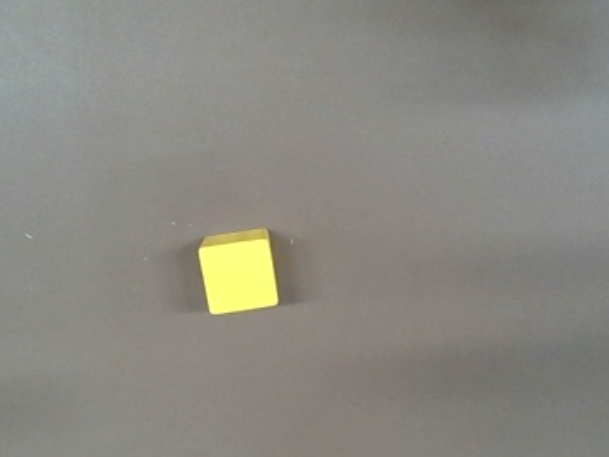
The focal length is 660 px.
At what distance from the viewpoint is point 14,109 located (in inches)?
18.87

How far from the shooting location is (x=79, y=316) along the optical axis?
506 mm

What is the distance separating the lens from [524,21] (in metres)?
0.492

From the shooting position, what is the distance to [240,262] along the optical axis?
1.499ft

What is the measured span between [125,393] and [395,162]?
28.1 centimetres

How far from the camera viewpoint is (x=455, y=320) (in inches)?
20.64

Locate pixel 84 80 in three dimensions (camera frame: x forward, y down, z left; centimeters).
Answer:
(47.9, -10.6, 15.9)

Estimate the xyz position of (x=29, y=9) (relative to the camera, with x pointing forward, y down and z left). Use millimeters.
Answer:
(470, -154, 194)

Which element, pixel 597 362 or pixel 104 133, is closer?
pixel 104 133

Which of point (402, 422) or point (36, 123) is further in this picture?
point (402, 422)

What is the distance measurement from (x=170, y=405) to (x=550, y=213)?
1.100 ft

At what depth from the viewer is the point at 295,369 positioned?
52.3 centimetres

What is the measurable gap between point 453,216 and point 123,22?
280 mm

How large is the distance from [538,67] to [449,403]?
269 millimetres

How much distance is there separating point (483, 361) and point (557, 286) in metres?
0.082

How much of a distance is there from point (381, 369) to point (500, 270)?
122 mm

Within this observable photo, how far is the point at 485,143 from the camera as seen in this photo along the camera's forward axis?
504mm

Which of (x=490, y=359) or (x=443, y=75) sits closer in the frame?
(x=443, y=75)

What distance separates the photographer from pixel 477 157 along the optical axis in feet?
1.658

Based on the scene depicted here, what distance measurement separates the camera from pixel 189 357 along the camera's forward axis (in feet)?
1.695

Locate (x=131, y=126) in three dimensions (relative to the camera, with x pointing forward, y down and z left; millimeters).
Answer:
(487, -74, 127)
